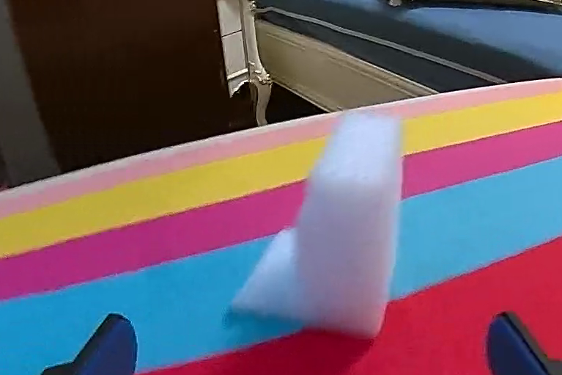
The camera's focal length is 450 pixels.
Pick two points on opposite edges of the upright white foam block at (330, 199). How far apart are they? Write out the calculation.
Physical span ≈ 9.1 cm
Endpoints: (304, 327), (349, 112)
Apparent span = √((349 − 304)² + (327 − 112)²) = 220 px
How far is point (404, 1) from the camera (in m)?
1.149
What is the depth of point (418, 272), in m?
0.217
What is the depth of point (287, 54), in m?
1.592
